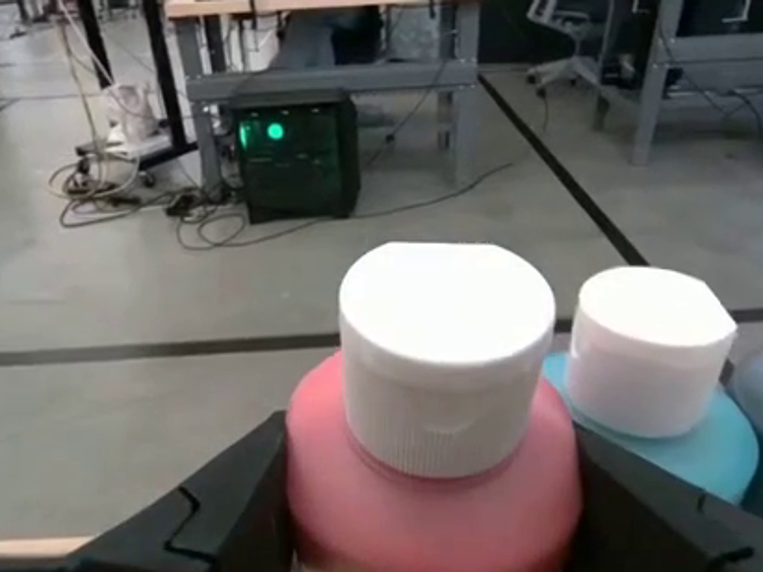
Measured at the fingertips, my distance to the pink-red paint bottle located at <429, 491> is 2.6 centimeters.
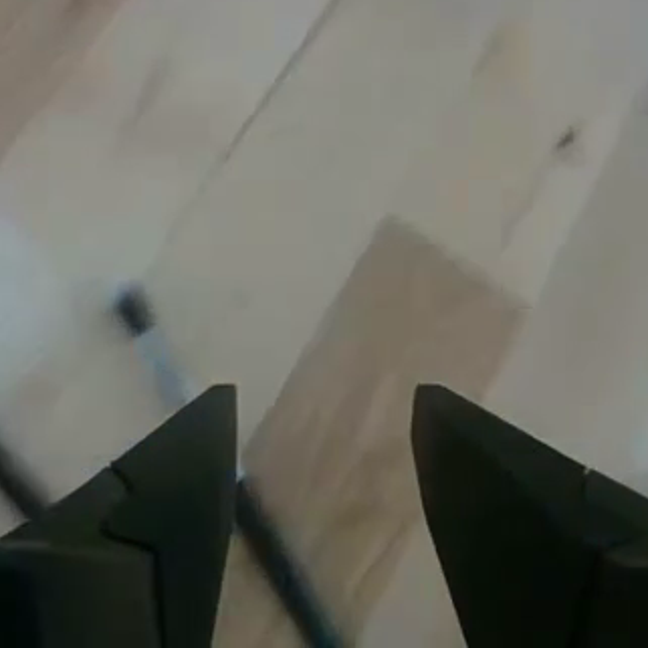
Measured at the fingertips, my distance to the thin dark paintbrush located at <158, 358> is 6.1 centimeters.
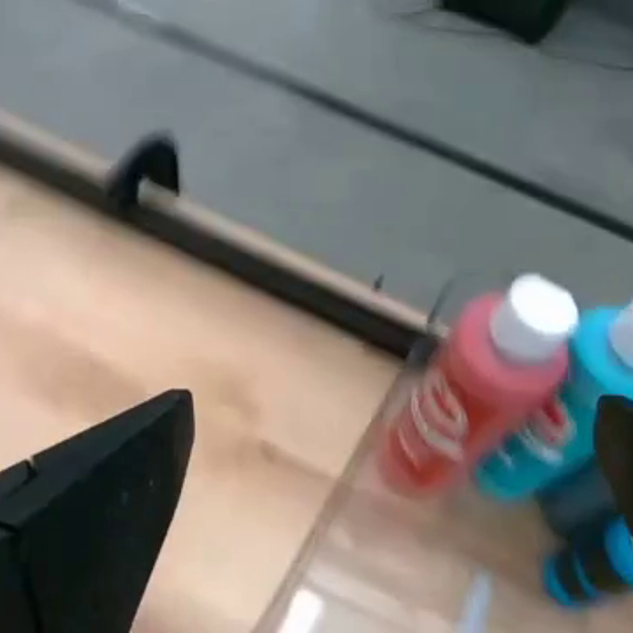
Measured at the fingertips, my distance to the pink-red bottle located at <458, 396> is 14.7 centimeters.
